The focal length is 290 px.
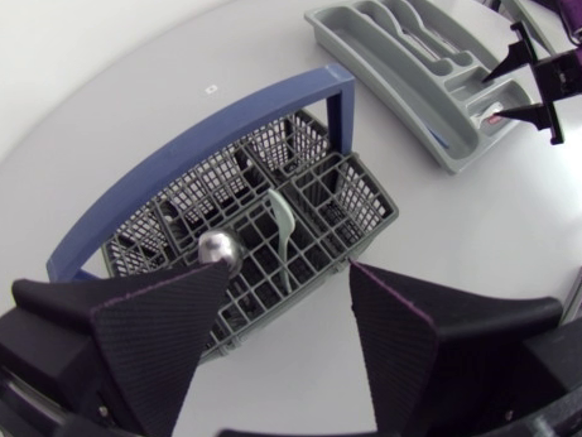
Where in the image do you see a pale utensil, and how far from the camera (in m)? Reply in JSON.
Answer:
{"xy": [285, 220], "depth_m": 0.181}

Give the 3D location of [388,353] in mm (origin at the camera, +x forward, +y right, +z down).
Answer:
(65, 24, 35)

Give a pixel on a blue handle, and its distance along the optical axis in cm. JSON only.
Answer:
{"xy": [205, 139], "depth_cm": 12.1}

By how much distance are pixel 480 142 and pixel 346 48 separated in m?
0.235

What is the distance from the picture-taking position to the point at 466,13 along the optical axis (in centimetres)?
48.7

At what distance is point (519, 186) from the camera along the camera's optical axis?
1.081 ft

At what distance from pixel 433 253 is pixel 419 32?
1.381ft

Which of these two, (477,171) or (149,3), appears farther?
(149,3)

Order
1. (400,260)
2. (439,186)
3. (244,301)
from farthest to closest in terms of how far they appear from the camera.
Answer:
1. (439,186)
2. (400,260)
3. (244,301)

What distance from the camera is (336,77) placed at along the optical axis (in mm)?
140

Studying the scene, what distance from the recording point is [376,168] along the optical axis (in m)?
0.351

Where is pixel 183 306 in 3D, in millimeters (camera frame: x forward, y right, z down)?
(78, -32, 26)

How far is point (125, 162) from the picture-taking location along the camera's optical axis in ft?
1.246

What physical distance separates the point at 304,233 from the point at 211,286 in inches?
4.49

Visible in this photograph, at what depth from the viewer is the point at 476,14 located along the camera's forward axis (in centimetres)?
48.9

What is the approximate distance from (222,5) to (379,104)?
0.454m

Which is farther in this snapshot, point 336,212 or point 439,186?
point 439,186

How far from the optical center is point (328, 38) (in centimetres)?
37.9

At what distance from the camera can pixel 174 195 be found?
21.9cm

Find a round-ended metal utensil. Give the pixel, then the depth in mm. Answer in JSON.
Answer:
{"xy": [217, 248], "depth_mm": 178}
